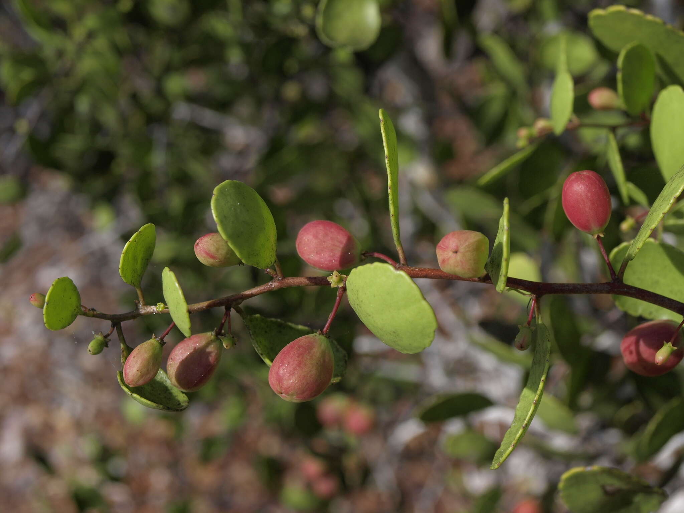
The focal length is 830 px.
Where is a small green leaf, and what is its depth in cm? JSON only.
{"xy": [392, 174], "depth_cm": 12.6}
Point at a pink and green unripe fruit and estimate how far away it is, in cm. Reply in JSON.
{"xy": [302, 368], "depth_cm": 13.5}
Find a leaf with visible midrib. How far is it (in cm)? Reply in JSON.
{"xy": [528, 395], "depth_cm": 13.1}
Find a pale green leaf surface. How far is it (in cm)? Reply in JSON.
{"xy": [392, 306], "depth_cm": 12.1}
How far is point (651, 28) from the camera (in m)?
0.16
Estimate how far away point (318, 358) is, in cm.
13.7
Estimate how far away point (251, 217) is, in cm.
13.5
